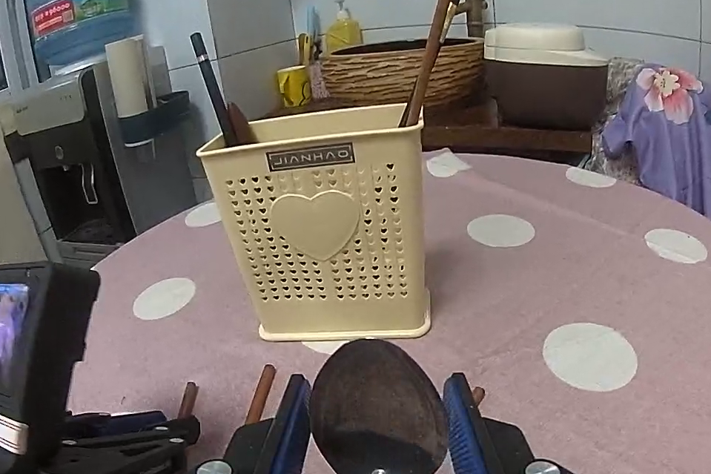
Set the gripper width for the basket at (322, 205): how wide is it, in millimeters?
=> 131 millimeters
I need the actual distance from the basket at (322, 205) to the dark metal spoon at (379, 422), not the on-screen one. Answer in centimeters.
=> 18.6 centimeters
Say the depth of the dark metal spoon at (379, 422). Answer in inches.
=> 4.4 inches
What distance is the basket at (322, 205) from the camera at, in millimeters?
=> 277 millimeters
